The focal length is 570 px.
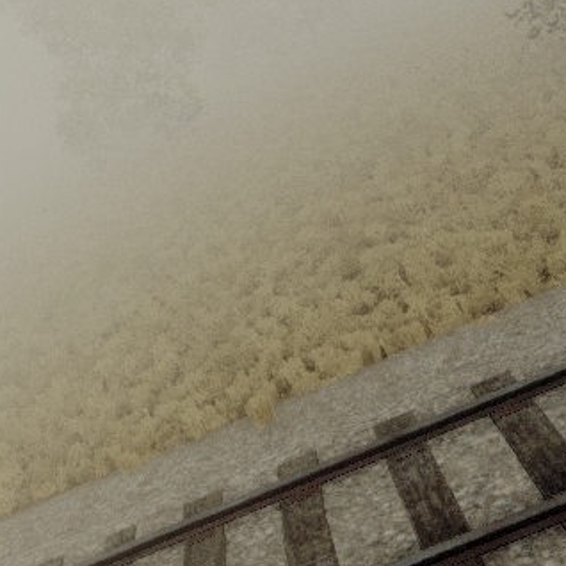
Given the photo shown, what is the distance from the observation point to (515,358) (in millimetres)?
8234

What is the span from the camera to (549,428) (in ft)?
23.3

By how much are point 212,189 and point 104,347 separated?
29.4ft

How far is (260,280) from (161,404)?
12.4ft

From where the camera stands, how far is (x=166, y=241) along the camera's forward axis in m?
18.8

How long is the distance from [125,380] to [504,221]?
346 inches

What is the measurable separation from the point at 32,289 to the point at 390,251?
46.2 ft

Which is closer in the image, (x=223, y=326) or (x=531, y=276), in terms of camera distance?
(x=531, y=276)

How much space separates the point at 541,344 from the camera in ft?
27.1

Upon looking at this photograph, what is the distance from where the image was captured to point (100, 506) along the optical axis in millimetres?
9362

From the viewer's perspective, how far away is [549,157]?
1370 centimetres

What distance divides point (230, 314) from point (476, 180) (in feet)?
21.5

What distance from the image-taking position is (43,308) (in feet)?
60.3

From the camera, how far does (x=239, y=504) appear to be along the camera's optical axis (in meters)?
7.79

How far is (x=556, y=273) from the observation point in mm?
9958

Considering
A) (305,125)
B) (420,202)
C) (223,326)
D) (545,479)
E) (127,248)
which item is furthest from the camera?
(305,125)

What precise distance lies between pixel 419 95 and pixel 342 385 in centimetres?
1561

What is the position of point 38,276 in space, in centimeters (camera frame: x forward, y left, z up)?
(2139, 920, 36)

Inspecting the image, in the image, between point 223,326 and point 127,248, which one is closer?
point 223,326

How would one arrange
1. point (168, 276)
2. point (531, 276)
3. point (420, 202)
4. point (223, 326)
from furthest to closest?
1. point (168, 276)
2. point (420, 202)
3. point (223, 326)
4. point (531, 276)

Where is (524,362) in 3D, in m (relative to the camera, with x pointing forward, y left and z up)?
(8.10, -3.22, -0.97)

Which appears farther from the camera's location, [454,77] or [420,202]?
[454,77]
